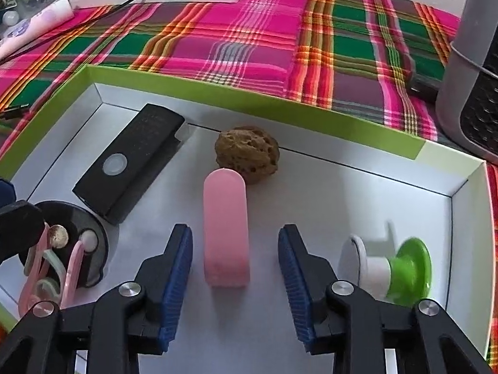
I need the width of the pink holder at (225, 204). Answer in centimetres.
1.7 cm
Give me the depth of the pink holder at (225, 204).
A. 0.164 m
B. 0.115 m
B.
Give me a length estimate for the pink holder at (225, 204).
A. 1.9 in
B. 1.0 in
A.
